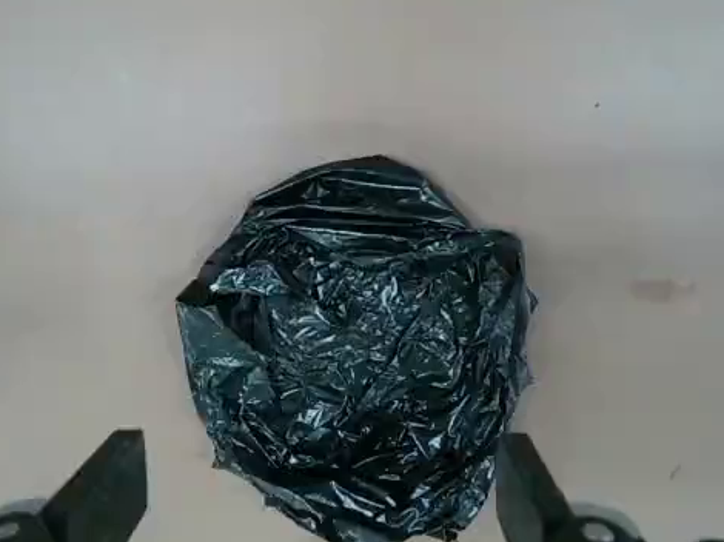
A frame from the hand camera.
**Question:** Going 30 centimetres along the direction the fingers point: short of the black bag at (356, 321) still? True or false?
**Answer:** true

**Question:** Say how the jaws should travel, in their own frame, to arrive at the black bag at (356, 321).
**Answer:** right by 0.1 centimetres, down by 7.2 centimetres, forward by 41.6 centimetres

